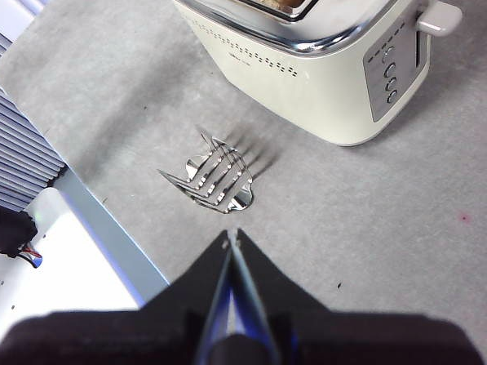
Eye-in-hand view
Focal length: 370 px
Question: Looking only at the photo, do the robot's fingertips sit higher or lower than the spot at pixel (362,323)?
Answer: Higher

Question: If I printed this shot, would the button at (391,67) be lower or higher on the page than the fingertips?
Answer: Higher

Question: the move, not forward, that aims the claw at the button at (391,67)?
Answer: Right: 138 mm, then up: 37 mm

